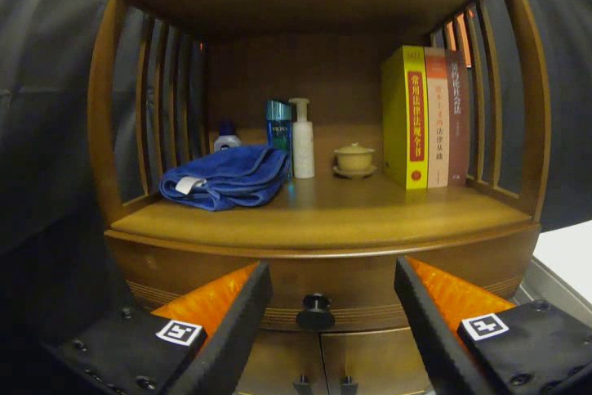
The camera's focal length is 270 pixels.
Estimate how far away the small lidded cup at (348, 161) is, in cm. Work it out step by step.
Actual size ~ 8.7 cm
Endpoints: (333, 161), (373, 161)
Apparent size = 373 - 333 = 40 px
Depth = focal length * actual size / apparent size = 270 * 8.7 / 40 = 58.7 cm
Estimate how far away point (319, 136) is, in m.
0.649
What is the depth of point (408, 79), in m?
0.457
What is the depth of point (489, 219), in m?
0.298
